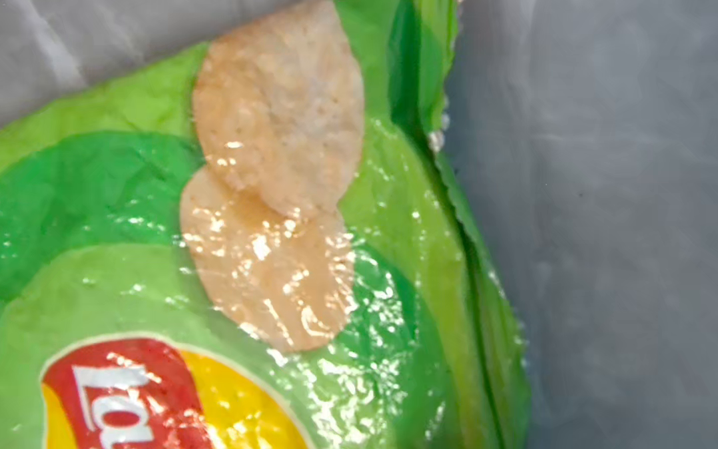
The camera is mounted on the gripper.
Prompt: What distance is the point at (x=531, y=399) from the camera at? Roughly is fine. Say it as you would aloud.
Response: Nine centimetres.

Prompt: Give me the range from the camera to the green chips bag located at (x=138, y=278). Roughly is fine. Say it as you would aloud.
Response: Ten centimetres.

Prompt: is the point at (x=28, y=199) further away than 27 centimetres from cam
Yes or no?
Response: No.

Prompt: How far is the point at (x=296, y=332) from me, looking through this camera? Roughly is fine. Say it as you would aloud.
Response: Nine centimetres.

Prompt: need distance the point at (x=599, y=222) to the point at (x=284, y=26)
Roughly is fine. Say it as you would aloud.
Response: Seven centimetres.

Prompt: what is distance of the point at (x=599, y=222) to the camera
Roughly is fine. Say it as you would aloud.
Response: Eight centimetres.

